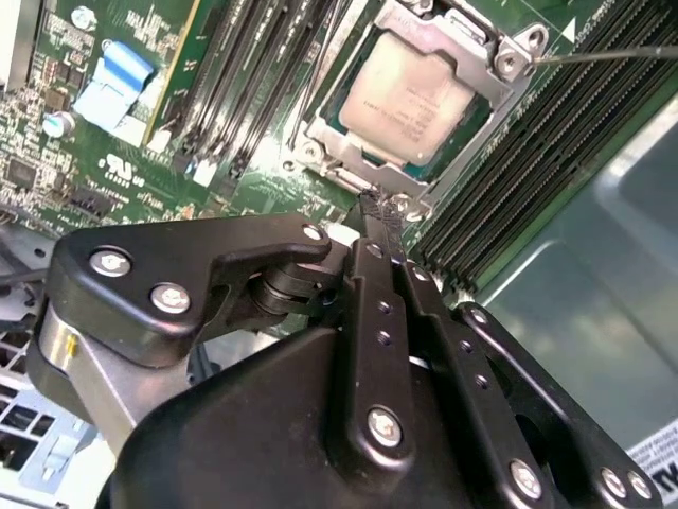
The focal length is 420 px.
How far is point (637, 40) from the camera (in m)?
0.16
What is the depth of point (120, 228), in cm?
7.8
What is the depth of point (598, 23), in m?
0.15
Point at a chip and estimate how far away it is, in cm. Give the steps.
Pixel: (406, 103)
Opposite edges: (378, 156), (432, 54)
Apparent size = √((432 − 378)² + (156 − 54)²) = 115 px
Physical size ≈ 4.3 cm
Distance = focal length × physical size / apparent size = 420 × 4.3 / 115 = 15.7 cm
